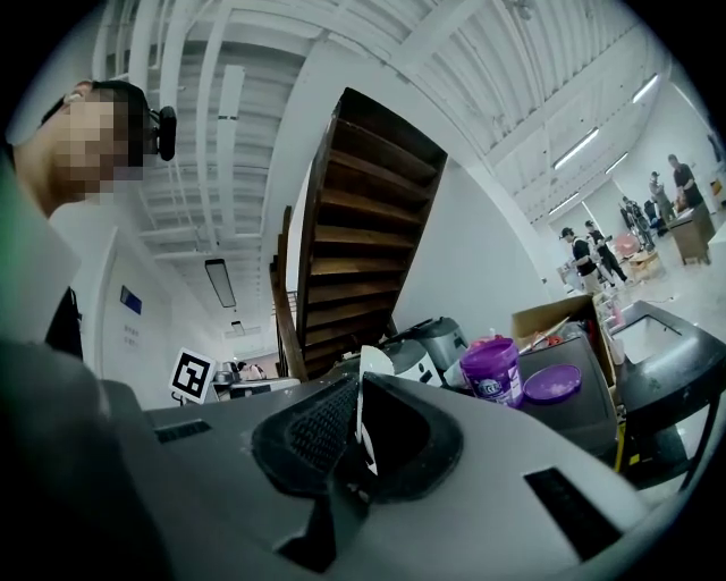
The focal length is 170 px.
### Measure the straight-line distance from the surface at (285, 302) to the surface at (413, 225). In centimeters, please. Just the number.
165

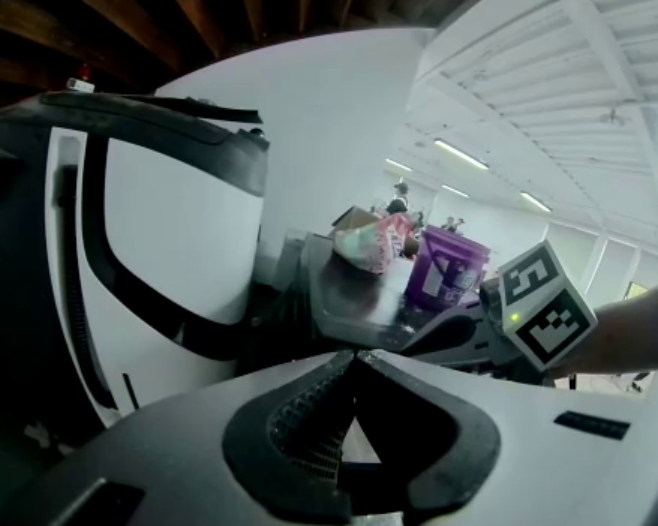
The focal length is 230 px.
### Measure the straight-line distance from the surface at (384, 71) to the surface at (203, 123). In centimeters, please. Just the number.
163

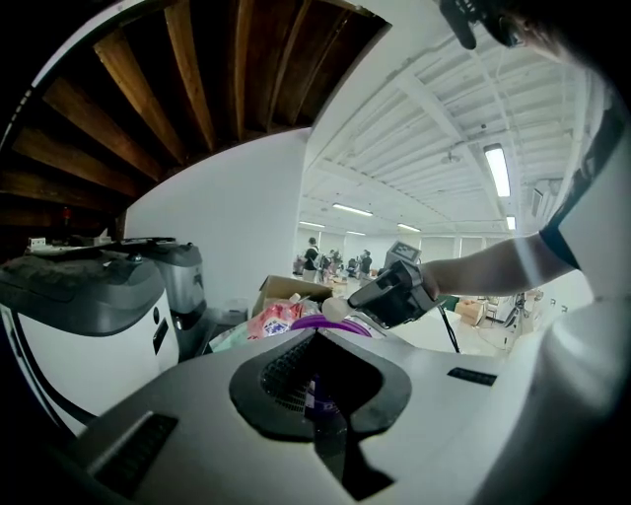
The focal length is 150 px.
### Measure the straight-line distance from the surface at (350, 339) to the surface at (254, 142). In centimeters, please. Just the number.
172

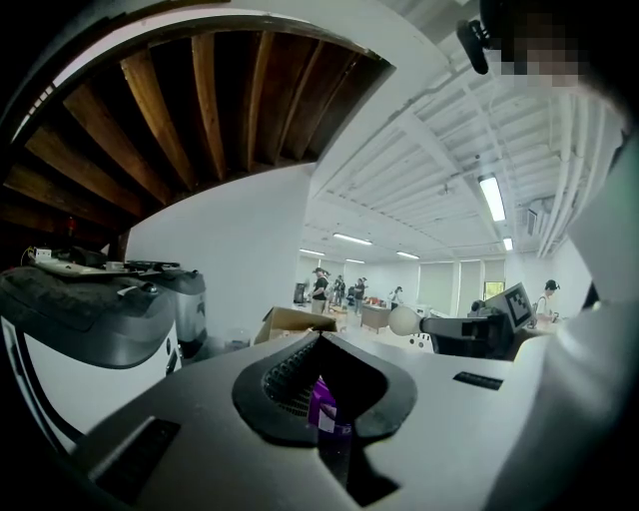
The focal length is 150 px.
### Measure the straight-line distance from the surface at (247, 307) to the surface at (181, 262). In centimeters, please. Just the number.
73

